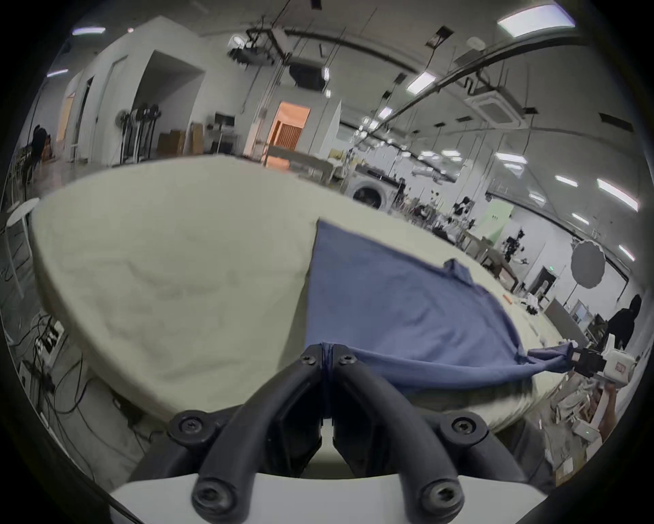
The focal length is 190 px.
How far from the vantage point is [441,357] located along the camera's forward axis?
22.8 cm

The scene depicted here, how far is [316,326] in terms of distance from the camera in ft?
0.686

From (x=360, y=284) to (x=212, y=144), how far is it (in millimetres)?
6454

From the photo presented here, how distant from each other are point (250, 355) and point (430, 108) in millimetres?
10099

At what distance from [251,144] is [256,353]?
7319mm

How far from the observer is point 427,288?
16.30 inches

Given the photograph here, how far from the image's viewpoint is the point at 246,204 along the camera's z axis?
0.435 meters

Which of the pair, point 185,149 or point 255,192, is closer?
point 255,192

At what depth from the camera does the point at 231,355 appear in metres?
0.145

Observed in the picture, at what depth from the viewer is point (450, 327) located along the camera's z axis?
304mm

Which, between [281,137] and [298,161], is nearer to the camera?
[298,161]

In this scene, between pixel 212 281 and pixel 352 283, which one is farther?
pixel 352 283

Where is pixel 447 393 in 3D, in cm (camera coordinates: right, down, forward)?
(12.0, 13.1, 14.0)

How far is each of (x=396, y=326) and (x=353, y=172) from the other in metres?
2.102

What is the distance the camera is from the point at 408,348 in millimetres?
226

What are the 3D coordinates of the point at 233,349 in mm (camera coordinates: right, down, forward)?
(-86, 79, 151)

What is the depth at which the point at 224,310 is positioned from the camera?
7.09 inches

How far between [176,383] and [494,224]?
647.1 centimetres

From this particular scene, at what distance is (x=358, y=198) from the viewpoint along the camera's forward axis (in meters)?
2.249

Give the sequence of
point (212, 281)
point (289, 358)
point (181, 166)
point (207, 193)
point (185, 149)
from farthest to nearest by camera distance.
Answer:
1. point (185, 149)
2. point (181, 166)
3. point (207, 193)
4. point (212, 281)
5. point (289, 358)

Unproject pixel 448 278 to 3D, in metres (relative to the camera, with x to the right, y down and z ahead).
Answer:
(0.372, 0.051, 0.521)

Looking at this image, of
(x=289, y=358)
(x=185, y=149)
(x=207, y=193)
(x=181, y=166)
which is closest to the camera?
(x=289, y=358)

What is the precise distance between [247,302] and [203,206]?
0.899 feet
